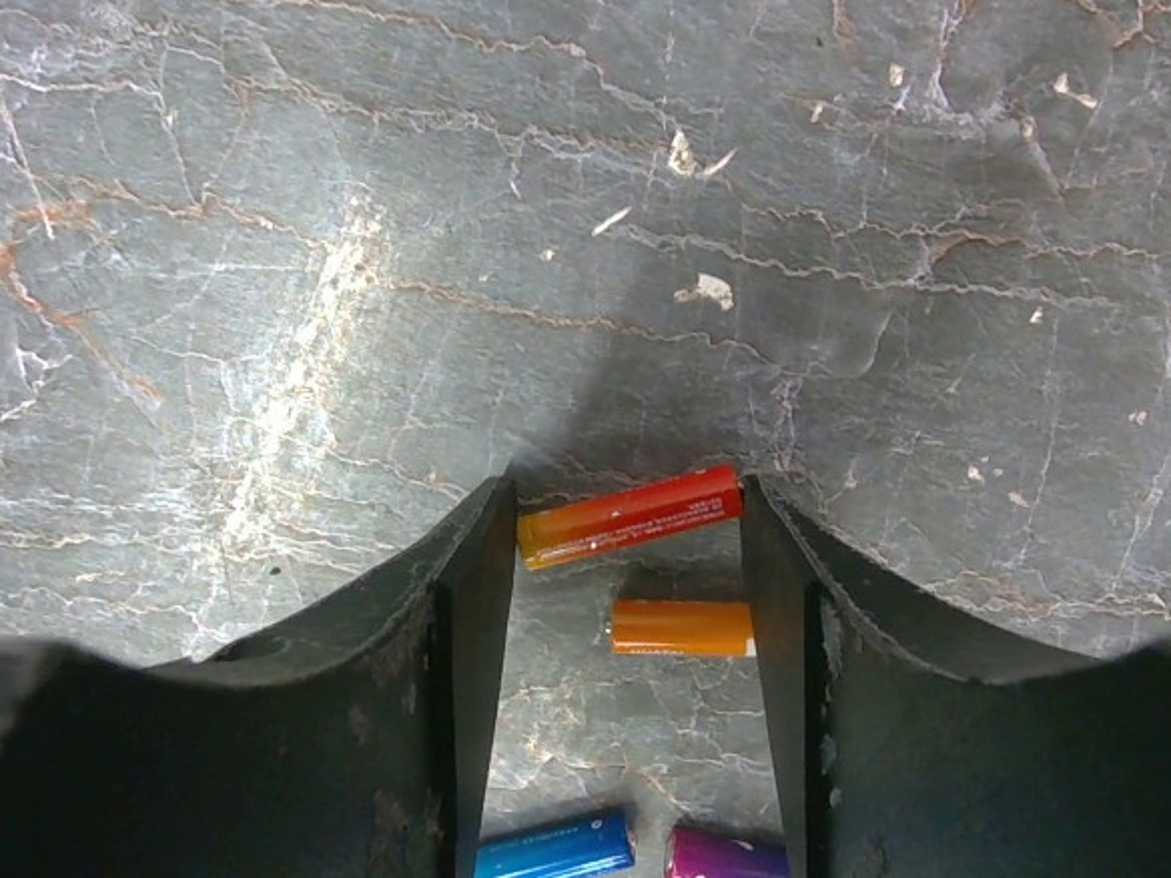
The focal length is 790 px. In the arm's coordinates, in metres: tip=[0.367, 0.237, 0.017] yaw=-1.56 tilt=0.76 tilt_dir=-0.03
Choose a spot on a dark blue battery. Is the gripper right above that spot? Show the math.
Dark blue battery: pixel (590, 846)
Where the gripper would land: (626, 494)
Offset right in the picture: about -0.008 m
Offset up in the picture: about -0.074 m
Picture right, in the arm's axes = (cos(yaw), sin(yaw)) = (cos(-1.56), sin(-1.56)) = (0.011, -1.000)
Picture up, in the arm's axes = (-sin(yaw), cos(yaw)) = (1.000, 0.011)
Move = offset right * picture right + offset up * picture up = -0.008 * (0.011, -1.000) + (-0.074) * (1.000, 0.011) = (-0.074, 0.007) m
Target = tip + move = (0.367, 0.237) + (-0.074, 0.007) = (0.293, 0.244) m
Distance to move = sqrt((-0.074)^2 + 0.007^2) = 0.074 m
Lined up (within 0.02 m)? 0.074 >= 0.02, so no
